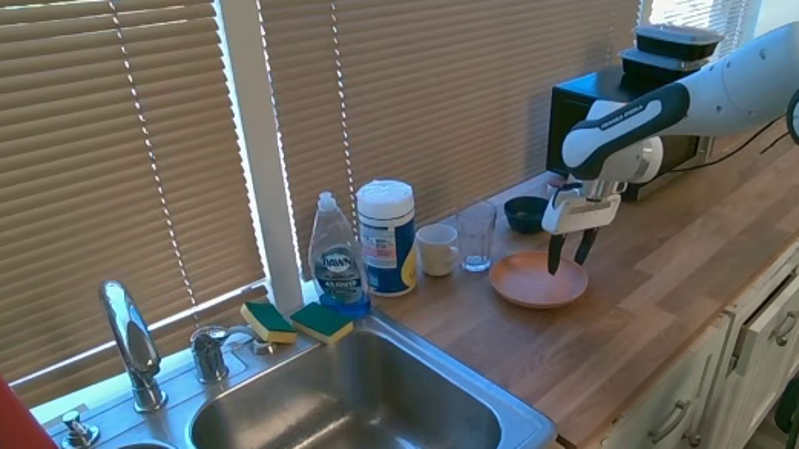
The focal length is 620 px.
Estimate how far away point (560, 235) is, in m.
1.175
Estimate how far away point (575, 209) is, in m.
1.163
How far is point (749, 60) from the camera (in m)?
0.792
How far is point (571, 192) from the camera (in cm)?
115.0
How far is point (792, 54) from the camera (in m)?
0.746
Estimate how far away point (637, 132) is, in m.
0.915
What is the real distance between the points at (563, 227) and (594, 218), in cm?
9.4
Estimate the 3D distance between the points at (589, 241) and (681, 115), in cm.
42.6
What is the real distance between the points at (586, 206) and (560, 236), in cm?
7.8
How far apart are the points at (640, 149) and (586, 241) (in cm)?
27.7
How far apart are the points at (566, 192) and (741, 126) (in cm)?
34.8
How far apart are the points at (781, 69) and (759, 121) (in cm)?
9.0
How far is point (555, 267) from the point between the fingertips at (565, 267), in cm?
5.2
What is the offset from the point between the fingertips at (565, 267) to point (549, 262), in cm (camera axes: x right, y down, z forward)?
-3.8, -1.0, -3.6
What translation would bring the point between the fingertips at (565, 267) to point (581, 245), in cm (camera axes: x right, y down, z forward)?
3.7, -4.4, 0.9
